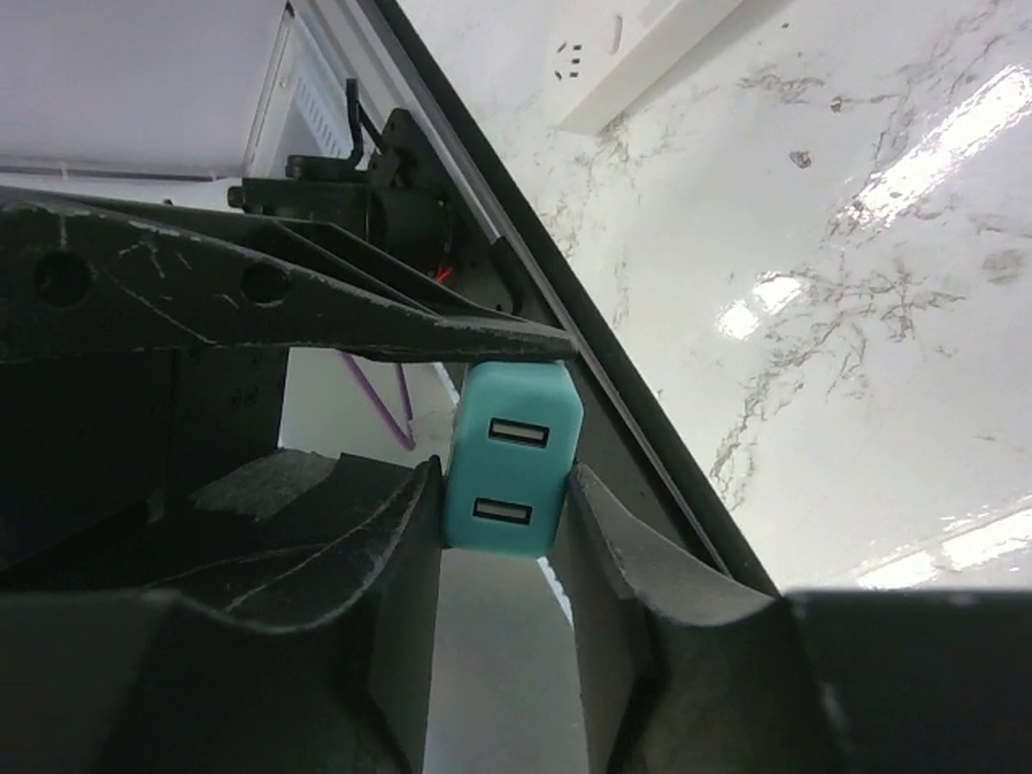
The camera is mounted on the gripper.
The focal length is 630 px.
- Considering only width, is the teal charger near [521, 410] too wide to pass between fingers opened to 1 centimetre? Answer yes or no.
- Yes.
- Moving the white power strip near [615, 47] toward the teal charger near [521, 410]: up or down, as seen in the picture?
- Down.
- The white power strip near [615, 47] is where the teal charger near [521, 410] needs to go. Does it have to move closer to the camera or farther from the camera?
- Farther.
